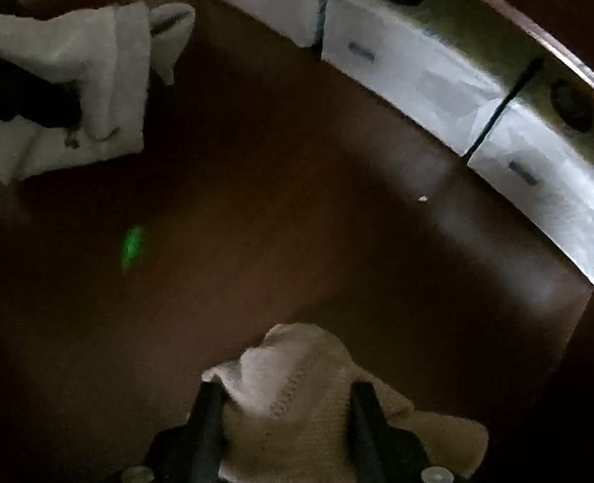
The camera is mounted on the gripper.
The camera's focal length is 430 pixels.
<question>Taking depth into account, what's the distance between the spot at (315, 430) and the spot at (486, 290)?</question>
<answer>About 0.146m apart.</answer>
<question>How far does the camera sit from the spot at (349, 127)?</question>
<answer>0.241m or so.</answer>
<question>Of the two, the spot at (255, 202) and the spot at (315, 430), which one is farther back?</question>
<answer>I think the spot at (255, 202).</answer>
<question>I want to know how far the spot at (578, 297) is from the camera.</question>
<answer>Maybe 0.218m.</answer>
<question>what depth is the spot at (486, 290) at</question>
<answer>I'd estimate 0.211m.</answer>
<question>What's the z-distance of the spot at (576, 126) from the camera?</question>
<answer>Estimated at 0.191m.</answer>
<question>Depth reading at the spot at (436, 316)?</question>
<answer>Maybe 0.203m.</answer>
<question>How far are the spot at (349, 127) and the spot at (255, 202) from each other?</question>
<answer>That's roughly 0.073m.</answer>
